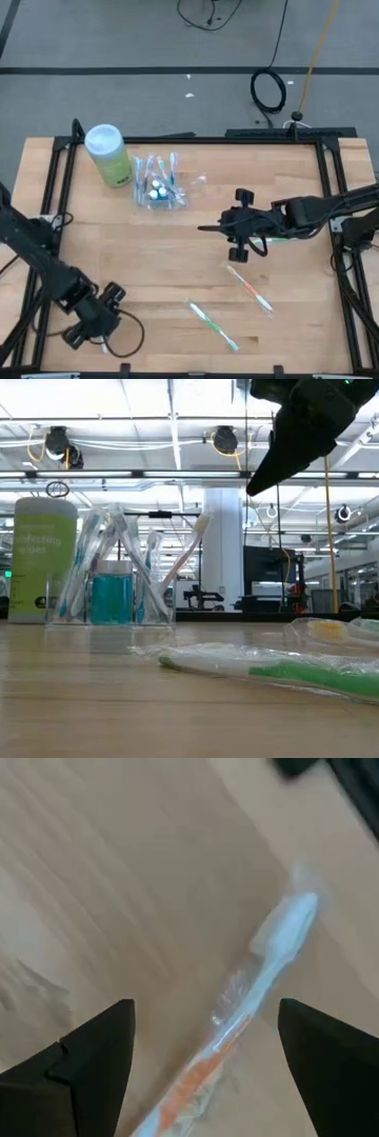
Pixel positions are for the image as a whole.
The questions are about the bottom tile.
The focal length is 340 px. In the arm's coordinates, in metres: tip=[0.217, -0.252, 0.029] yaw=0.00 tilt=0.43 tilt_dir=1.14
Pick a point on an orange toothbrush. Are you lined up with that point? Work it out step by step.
Orange toothbrush: at (255, 984)
Going straight down, the gripper lands at: (185, 1000)
Gap right in the picture ≈ 0.028 m
Gap up in the picture ≈ 0.006 m
Picture right, in the arm's axes = (cos(yaw), sin(yaw)) = (cos(0.00), sin(0.00)) = (1.000, 0.000)
Picture up, in the arm's axes = (-sin(yaw), cos(yaw)) = (0.000, 1.000)
Move = gap right × picture right + gap up × picture up = 0.028 × (1.000, 0.000) + 0.006 × (0.000, 1.000) = (0.028, 0.006) m
Goal = tip + move = (0.217, -0.252) + (0.028, 0.006) = (0.245, -0.246) m
Distance to move = √(0.028² + 0.006²) = 0.029 m
Lined up (within 0.02 m)? 0.029 ≥ 0.02, so no
